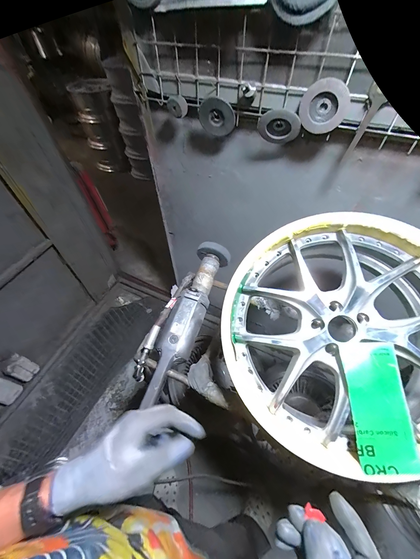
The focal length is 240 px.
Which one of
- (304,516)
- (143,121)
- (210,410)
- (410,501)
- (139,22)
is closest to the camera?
(304,516)

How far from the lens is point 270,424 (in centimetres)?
47.5

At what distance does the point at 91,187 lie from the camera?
3.543 feet

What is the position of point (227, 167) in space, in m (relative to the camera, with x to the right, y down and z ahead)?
(0.054, -0.354, 0.748)

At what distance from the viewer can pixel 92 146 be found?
91.28 inches

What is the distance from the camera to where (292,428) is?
1.578 feet

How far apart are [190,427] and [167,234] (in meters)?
0.831

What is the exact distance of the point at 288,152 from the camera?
0.654m

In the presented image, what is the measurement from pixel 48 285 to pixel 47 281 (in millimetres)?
26

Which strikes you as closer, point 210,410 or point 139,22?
point 139,22

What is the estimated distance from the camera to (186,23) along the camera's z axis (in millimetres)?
512

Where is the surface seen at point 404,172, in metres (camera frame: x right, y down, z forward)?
(0.456, -0.250, 0.555)

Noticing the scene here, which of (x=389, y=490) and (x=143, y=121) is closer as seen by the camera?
(x=389, y=490)

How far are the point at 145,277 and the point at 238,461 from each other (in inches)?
48.20

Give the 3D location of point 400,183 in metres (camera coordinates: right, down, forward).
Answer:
(0.467, -0.236, 0.580)

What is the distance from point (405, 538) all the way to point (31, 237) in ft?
6.295

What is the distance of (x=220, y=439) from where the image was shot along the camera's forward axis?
1.103 m

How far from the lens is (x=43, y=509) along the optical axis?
0.259 metres

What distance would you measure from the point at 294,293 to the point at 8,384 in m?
1.331

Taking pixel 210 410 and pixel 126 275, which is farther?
pixel 126 275

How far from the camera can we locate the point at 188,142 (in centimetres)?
75.5

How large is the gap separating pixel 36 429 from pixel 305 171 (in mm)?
1544

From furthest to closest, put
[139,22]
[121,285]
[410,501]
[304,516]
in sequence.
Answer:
[121,285] → [139,22] → [410,501] → [304,516]
